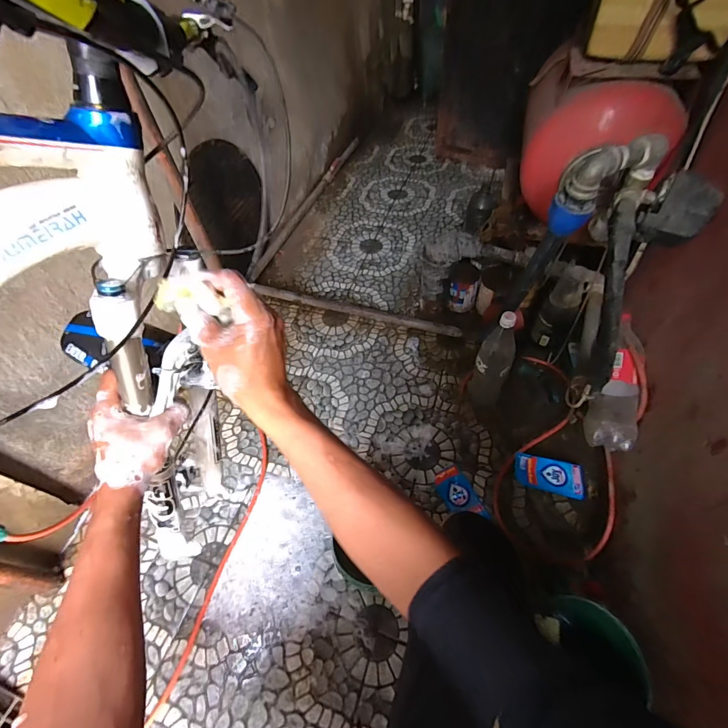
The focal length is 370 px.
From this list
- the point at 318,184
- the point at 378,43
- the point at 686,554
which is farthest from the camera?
the point at 378,43

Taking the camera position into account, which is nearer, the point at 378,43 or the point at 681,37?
the point at 681,37

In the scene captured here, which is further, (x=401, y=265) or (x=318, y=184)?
(x=318, y=184)

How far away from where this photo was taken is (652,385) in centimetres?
74.4

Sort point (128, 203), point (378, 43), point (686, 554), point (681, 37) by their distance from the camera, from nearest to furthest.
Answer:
point (128, 203) → point (686, 554) → point (681, 37) → point (378, 43)

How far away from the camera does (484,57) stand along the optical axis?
4.603 ft

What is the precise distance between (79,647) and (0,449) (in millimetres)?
694

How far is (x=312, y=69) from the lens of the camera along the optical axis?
1.55 metres

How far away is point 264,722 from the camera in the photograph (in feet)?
2.23

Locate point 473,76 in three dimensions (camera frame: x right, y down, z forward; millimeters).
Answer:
(436, -1146, 1471)

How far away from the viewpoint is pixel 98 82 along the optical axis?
301 millimetres

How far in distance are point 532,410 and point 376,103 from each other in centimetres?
203.6

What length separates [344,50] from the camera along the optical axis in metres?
1.76

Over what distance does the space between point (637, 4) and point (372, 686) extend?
4.354 ft

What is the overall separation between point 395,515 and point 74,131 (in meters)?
0.43

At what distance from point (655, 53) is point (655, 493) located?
31.75 inches

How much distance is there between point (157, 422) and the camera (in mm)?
405

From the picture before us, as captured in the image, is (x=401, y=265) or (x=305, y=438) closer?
(x=305, y=438)

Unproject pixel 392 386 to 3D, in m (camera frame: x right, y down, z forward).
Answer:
(0.083, 0.068, 1.091)

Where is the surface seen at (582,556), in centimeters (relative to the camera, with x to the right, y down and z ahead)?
(47.1, 41.4, 79.5)

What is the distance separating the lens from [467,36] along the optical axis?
1.38 meters

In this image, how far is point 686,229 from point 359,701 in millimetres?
985

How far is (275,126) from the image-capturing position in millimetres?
1371
